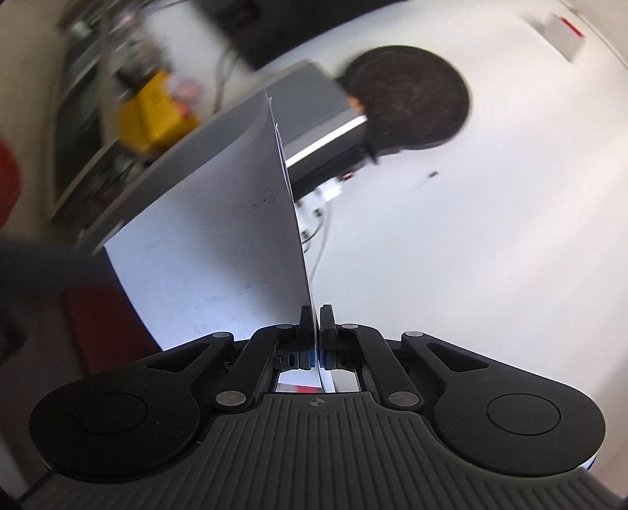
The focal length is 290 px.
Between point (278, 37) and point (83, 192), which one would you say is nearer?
point (83, 192)

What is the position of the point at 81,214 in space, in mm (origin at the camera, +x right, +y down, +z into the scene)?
(-762, -123, 691)

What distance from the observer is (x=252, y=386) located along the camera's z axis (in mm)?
63

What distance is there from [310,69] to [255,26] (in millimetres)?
569

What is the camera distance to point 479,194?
0.725 m

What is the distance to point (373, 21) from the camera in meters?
0.788

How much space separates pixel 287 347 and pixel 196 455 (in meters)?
0.058

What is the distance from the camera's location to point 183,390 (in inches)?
2.28

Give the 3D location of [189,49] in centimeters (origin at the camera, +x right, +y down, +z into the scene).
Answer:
(-59.4, -92.4, 98.5)

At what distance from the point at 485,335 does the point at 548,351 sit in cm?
26.1

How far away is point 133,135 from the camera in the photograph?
0.676 meters

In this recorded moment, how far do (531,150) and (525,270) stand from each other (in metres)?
0.381

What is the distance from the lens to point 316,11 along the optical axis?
834 millimetres

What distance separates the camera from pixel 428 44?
0.757 meters

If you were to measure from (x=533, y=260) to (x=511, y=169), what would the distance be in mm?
276

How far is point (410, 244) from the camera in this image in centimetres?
74.2

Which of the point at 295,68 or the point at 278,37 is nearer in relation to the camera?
the point at 295,68

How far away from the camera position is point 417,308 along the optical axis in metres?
0.720

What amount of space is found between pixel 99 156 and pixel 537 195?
124.8cm

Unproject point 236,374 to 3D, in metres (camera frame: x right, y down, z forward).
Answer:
(-0.022, 0.031, 0.068)
